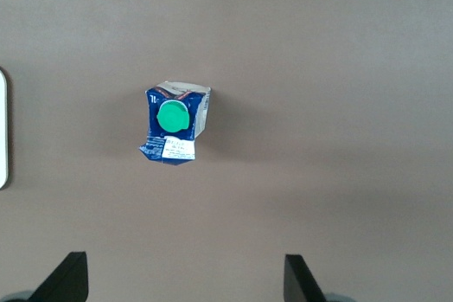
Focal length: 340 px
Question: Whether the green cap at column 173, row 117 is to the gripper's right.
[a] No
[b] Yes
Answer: a

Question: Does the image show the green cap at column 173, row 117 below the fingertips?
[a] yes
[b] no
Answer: b

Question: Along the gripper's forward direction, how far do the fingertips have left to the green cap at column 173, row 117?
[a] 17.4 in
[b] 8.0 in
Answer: b

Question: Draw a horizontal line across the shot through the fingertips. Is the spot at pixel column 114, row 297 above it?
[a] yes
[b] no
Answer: b

